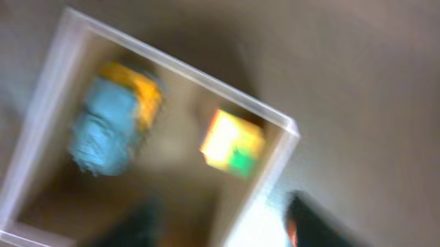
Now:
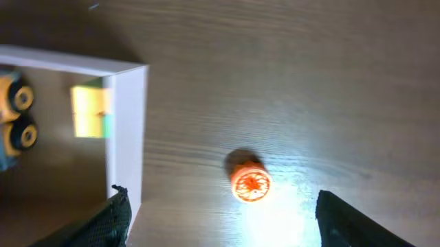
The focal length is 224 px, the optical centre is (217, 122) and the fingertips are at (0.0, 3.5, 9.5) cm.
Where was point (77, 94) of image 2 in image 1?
[221, 122]
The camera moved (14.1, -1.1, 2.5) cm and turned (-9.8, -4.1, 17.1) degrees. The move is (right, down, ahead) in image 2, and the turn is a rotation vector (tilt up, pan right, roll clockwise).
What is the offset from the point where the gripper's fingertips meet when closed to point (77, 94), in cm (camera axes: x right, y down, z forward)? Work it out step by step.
Same point in image 1: (221, 122)
Lens distortion: small
With the camera's turn undone = (221, 122) rotated by (9.8, 4.1, -17.1) degrees = (231, 80)
Parallax in x = 231 − 77 = 154 px
Pixels from centre = 231 − 217 = 14 px
Depth = (focal length × move right − pixels from centre × move ahead) / parallax = (224 × 14.1 − 14 × 2.5) / 154 = (3158.4 − 35) / 154 = 3123.4 / 154 = 20.3 cm
Right of the camera ≈ -12.9 cm
Down from the camera ≈ -2.6 cm
From the fingertips = (right, down, depth) − fingertips = (-12.9, -2.6, 20.3) − (0.0, 3.5, 9.5) = (-12.9, -6.1, 10.8) cm
Would closing now pinch that exact spot? no
